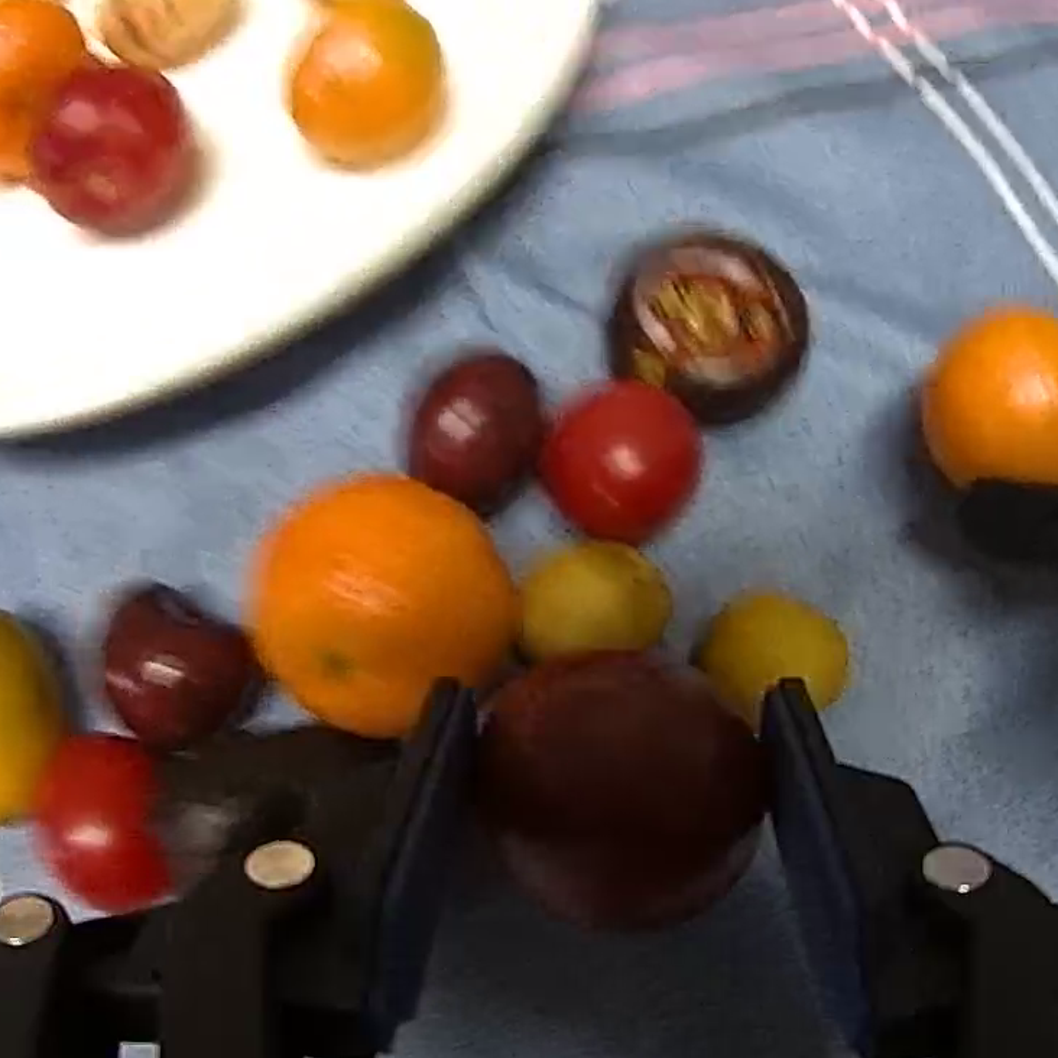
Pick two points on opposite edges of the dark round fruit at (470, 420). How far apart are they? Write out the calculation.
True size ≈ 2.3 cm
Edge pixels: (421, 395), (535, 455)
Size in pixels = √((535 - 421)² + (455 - 395)²) = 129 px
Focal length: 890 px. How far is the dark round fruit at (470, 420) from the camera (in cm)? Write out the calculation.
Depth = focal length × true size / size in pixels = 890 × 2.3 / 129 = 15.9 cm
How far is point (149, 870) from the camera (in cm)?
12.2
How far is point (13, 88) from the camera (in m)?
0.158
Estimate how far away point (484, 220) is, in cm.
19.6
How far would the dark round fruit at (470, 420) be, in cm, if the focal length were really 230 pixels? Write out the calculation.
Depth = focal length × true size / size in pixels = 230 × 2.3 / 129 = 4.1 cm
